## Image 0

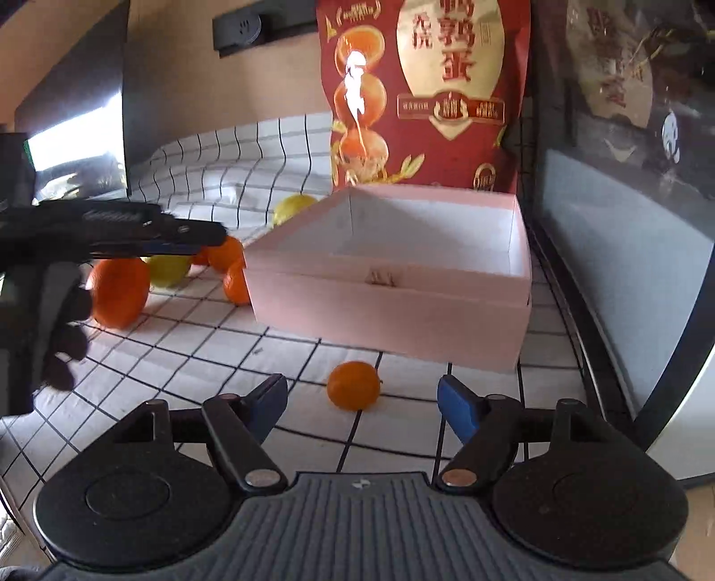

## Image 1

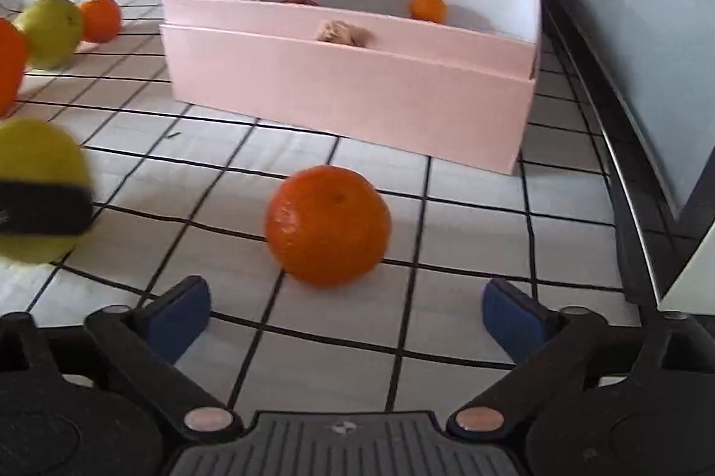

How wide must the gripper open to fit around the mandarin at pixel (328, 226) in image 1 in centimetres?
4.3 centimetres

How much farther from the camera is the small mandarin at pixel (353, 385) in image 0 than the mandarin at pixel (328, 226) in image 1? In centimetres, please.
2.8 centimetres

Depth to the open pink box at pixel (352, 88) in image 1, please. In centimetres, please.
21.9 centimetres

